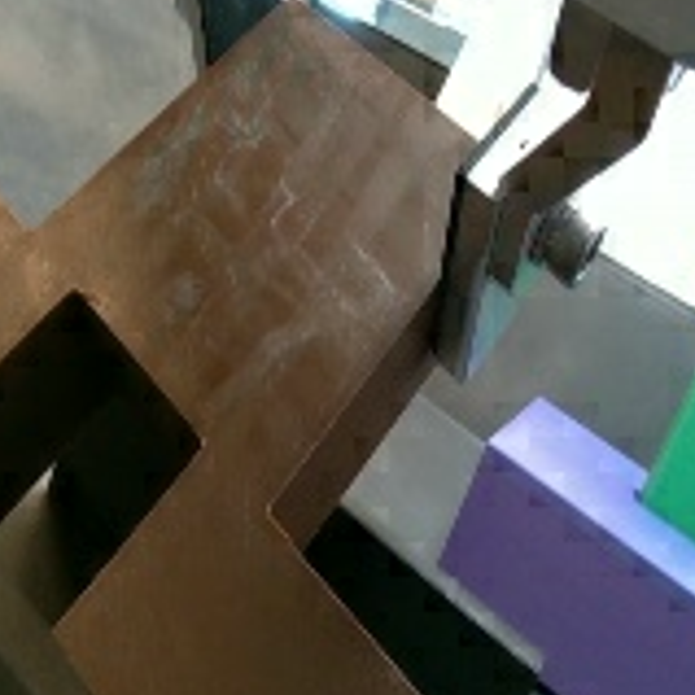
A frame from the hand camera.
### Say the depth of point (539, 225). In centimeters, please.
10.6 cm

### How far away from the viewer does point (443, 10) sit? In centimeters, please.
410.1 cm

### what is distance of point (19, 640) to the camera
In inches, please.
5.1 in

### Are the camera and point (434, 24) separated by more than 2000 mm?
yep

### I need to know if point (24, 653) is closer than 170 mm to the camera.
yep

